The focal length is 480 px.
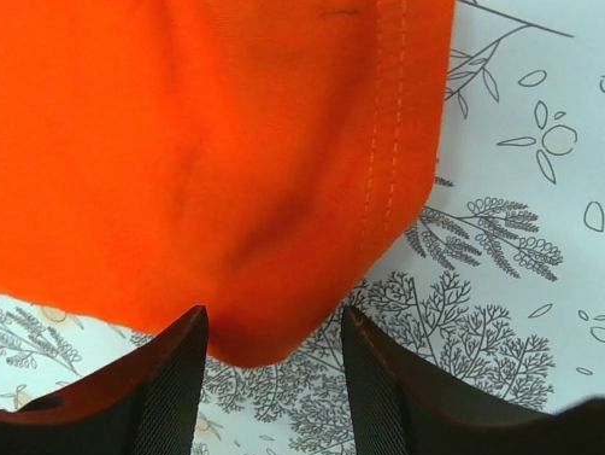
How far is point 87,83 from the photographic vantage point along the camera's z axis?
146 millimetres

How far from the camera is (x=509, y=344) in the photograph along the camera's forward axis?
0.497 feet

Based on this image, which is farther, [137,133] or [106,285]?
[106,285]

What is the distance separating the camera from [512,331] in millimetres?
150

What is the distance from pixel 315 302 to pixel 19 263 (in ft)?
0.387

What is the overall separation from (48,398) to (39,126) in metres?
0.112

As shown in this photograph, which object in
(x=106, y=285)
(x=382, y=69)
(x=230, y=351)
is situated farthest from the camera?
(x=106, y=285)

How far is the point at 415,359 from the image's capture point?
0.327ft

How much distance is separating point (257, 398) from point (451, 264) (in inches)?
3.56

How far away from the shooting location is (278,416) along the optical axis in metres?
0.182

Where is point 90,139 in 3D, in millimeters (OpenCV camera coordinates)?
(-69, -29, 153)

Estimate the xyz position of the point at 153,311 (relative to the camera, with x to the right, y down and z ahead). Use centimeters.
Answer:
(-5.5, 3.1, 17.2)

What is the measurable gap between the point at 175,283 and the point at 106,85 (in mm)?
68

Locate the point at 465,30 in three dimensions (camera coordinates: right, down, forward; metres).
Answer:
(0.041, -0.049, 0.124)

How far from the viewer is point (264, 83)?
0.132 m

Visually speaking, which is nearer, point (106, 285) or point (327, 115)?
point (327, 115)

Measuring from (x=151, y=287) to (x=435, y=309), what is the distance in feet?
0.325

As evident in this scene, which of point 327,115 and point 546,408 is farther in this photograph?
point 546,408

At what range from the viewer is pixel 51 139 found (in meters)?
0.156

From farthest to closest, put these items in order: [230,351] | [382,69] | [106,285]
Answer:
1. [106,285]
2. [230,351]
3. [382,69]

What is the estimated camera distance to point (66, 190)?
0.162 meters

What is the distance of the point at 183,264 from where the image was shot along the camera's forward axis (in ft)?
0.525

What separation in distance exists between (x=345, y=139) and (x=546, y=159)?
0.054 metres
